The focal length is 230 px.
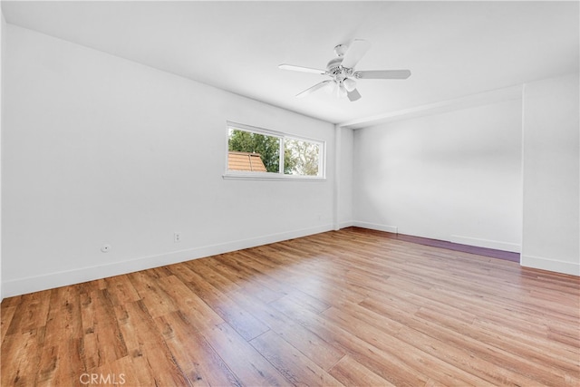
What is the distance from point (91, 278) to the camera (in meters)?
2.35

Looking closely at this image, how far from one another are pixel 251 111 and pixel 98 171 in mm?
2193

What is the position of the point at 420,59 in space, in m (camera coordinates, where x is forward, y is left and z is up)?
(2.47, -1.42, 1.46)

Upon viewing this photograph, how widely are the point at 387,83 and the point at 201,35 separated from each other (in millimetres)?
2368

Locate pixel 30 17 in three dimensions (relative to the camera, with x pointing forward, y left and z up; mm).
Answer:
(1922, 2204, 1493)

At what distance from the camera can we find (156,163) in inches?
109

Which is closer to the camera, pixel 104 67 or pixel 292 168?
pixel 104 67

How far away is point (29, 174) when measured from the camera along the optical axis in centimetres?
208

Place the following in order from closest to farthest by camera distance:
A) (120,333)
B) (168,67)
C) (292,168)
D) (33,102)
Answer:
(120,333)
(33,102)
(168,67)
(292,168)

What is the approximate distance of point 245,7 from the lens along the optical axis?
5.85 ft

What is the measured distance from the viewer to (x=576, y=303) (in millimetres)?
2025

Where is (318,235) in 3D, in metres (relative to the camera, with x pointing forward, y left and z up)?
(4.71, -0.59, -0.87)

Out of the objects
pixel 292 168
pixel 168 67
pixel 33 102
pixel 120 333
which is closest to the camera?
pixel 120 333

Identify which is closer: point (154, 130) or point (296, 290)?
point (296, 290)

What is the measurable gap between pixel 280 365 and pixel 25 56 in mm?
3342

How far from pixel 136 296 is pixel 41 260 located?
100cm

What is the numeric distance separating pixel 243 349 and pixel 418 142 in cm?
480

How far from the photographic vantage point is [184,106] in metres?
2.98

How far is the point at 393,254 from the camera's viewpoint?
341 cm

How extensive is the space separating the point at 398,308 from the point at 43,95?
3.76 m

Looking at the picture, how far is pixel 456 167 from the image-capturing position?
13.7ft

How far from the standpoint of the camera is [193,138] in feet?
10.1
